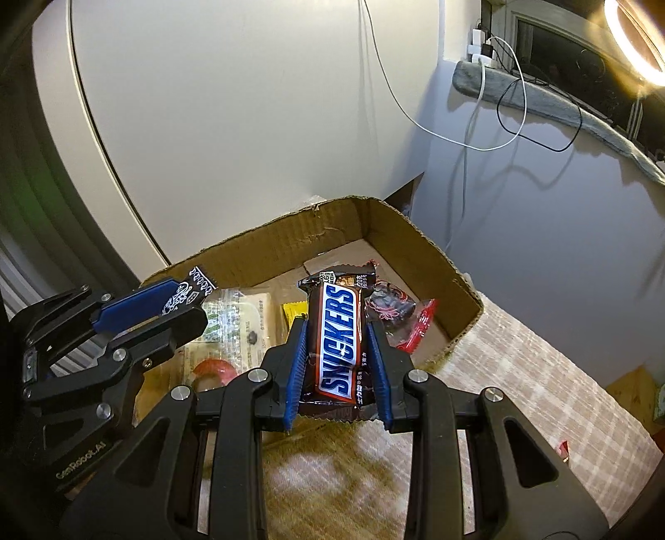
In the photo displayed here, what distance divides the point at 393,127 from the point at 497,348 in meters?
0.425

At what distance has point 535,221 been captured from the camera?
46.6 cm

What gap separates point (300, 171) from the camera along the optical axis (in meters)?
0.347

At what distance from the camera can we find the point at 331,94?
301 mm

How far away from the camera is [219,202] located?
0.277 m

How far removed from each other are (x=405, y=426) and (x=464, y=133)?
2.043ft

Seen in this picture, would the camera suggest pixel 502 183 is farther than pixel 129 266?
Yes

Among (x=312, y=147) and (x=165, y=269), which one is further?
(x=312, y=147)

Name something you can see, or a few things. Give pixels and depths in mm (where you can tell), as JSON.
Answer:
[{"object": "red-wrapped snack", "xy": [399, 316], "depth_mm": 195}, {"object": "cardboard box", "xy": [420, 245], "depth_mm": 211}, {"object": "yellow packet", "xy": [295, 312]}, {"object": "checked tablecloth", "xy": [520, 374], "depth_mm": 176}]

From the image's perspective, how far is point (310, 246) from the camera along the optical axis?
0.871 ft

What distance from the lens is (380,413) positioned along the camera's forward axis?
0.074 meters

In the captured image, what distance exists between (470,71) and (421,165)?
289 mm

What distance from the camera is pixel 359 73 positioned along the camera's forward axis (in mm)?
307

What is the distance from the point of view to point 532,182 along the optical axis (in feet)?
1.398

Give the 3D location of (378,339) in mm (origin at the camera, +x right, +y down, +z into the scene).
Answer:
(18, 32, 101)

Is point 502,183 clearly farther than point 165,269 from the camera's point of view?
Yes

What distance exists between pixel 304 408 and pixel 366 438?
105 millimetres

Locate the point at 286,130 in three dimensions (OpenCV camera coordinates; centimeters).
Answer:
(-5.9, -16.6, 28.9)
